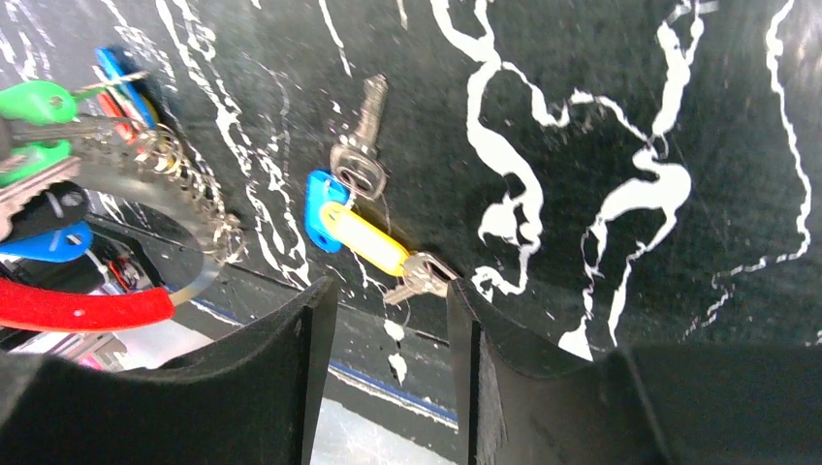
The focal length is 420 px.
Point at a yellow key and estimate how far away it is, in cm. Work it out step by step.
Location: (369, 242)
Opposite edges: (320, 209), (402, 264)
Apparent size = sqrt((402 - 320)^2 + (264 - 209)^2) = 99 px
Physical size: about 4.5 cm
Distance from the camera = focal length * physical size / apparent size = 420 * 4.5 / 99 = 19.1 cm
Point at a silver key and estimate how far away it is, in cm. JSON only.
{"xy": [426, 276], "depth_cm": 18.2}
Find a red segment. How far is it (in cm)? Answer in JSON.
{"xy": [35, 309], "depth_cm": 17.7}
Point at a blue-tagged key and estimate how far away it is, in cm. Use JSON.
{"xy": [58, 246], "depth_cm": 17.9}
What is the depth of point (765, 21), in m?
0.09
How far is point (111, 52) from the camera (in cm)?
21.9
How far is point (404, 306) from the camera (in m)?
0.21
